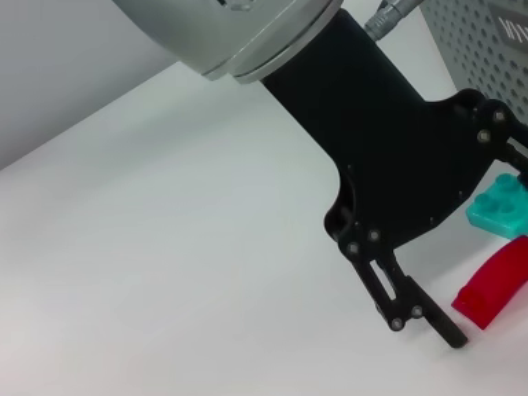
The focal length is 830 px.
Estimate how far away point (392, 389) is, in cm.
35.3
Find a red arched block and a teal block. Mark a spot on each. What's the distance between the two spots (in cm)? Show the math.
Red arched block: at (505, 278), depth ≈ 36.2 cm
Teal block: at (505, 208), depth ≈ 39.9 cm
Offset across the image ≈ 2.8 cm
Depth offset = 39.9 − 36.2 = 3.7 cm
Distance = √(offset across the image² + depth offset²) = √(2.8² + 3.7²) = 4.6 cm
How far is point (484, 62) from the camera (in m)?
0.402
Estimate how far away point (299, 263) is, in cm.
44.7
